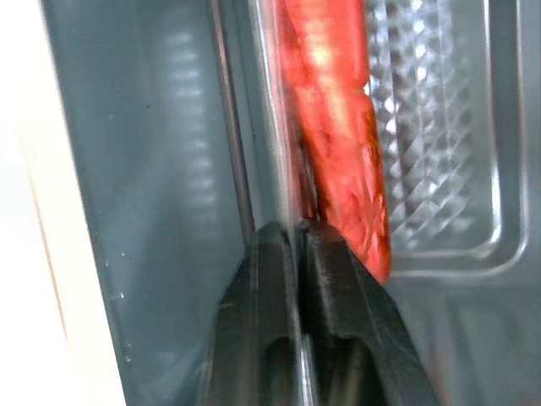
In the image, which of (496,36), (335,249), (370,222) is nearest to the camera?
(335,249)

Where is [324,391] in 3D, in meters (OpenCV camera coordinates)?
(0.011, 0.036, 0.063)

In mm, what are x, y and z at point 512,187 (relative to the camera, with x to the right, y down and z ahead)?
(148, -10, 198)

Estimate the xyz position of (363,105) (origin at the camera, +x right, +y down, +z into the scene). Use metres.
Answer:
(0.028, -0.028, 0.094)

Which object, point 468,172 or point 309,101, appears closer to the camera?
point 309,101

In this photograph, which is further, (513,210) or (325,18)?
(513,210)

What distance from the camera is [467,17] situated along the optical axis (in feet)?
0.626

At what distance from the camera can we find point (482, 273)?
207 mm

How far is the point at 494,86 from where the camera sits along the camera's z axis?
0.193 m

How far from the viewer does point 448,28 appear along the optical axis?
194mm

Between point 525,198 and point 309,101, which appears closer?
point 309,101

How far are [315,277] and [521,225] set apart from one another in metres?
0.197

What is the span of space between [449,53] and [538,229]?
117 millimetres

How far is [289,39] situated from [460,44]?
0.159m

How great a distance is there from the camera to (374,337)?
0.187ft

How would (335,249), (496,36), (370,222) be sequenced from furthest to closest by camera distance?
(496,36) → (370,222) → (335,249)

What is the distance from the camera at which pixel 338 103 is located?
0.091 m

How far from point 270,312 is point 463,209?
0.195 metres

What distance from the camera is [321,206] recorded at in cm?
9.5

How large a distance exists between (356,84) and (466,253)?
0.171 meters

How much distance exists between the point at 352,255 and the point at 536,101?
18.9 centimetres

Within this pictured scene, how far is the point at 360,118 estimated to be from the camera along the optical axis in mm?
93

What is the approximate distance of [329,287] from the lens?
0.209 feet
